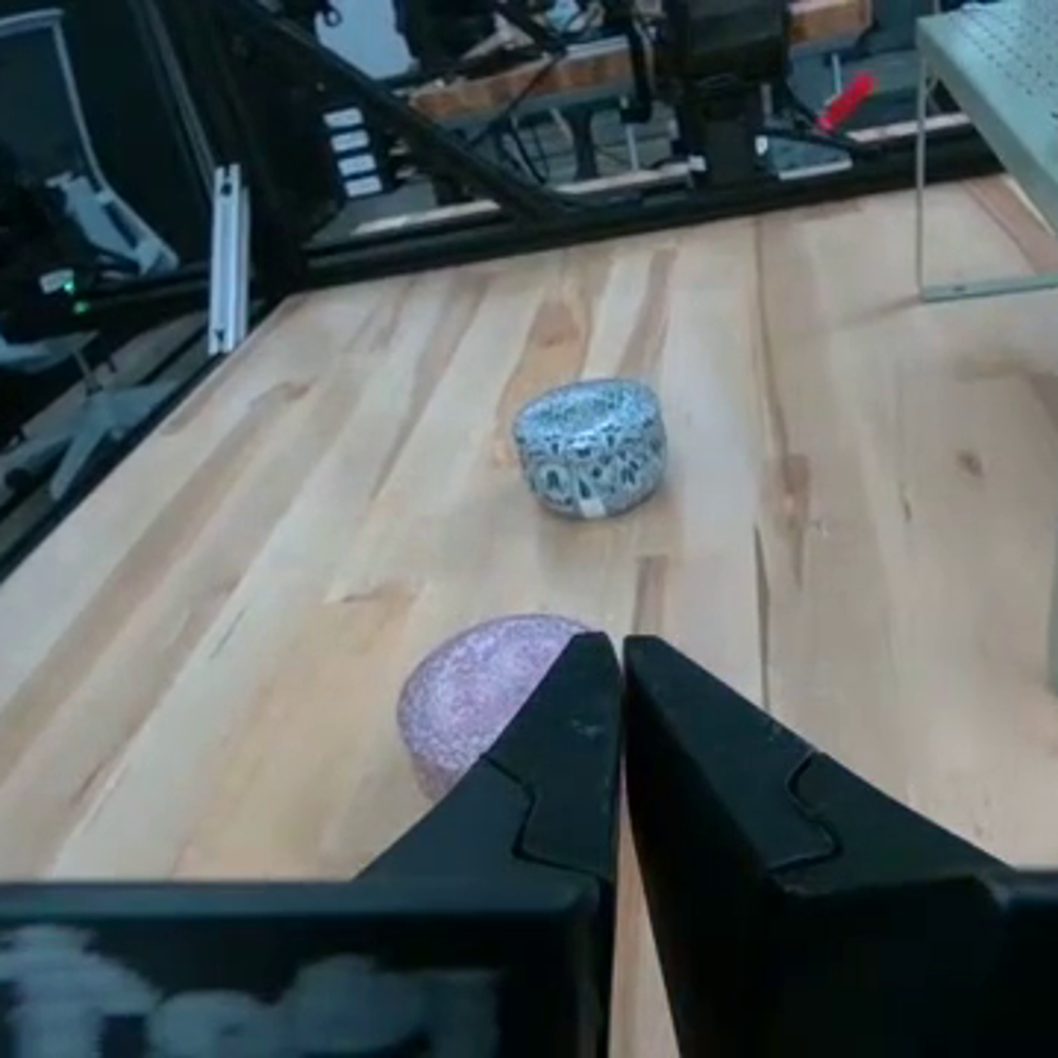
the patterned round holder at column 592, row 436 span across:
2.2 in
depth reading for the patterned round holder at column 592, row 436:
14.6 in
